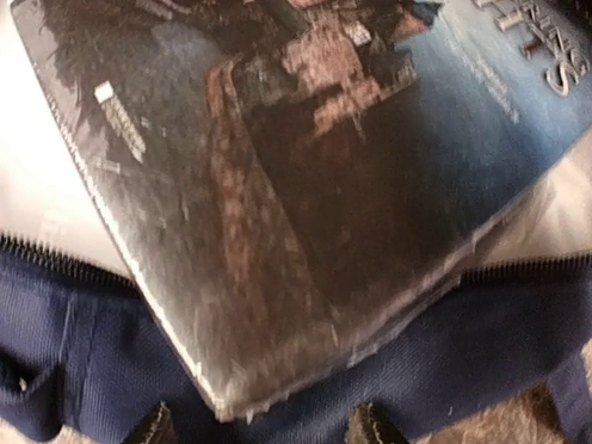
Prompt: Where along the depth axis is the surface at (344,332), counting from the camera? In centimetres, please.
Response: 8 centimetres.

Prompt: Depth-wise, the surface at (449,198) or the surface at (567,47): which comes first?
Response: The surface at (449,198).

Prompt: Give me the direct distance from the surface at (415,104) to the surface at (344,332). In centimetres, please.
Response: 6 centimetres.

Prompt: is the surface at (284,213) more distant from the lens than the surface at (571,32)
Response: Nope.

